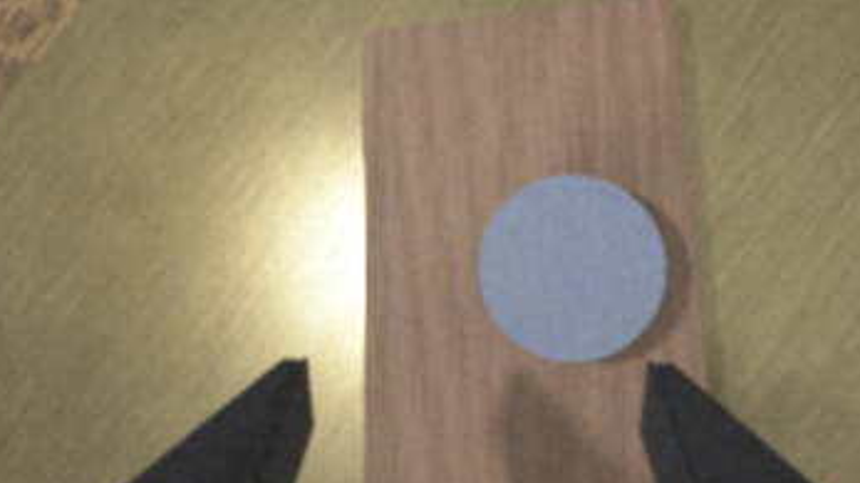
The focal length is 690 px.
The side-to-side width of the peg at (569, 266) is 1.8 inches.
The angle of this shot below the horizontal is 72 degrees.
